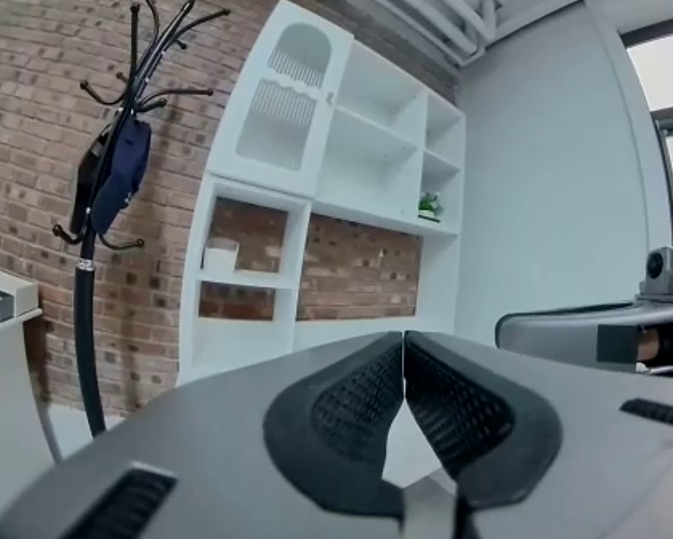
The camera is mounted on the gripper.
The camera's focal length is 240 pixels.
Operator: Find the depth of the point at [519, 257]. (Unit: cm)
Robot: About 101.1 cm
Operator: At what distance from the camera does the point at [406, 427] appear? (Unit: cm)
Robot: About 53.4 cm
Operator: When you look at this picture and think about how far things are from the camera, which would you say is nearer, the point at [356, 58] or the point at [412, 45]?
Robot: The point at [356, 58]
